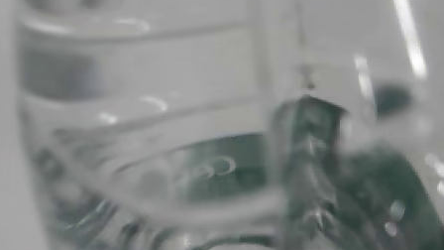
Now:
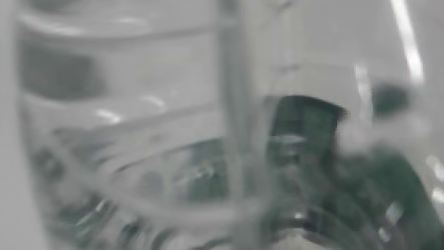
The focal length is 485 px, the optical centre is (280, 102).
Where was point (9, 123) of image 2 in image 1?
[20, 130]
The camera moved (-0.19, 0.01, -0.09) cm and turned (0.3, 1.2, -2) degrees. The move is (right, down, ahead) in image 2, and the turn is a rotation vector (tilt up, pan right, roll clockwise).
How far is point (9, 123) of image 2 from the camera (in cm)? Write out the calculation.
In image 1: (20, 130)
Lens distortion: small
Corrected for the turn = (20, 130) rotated by (-0.3, -1.2, 2) degrees = (6, 124)
Disparity in x = 6 − 9 = -3 px, too small to triangulate
Depth by eye ≈ 31.5 cm
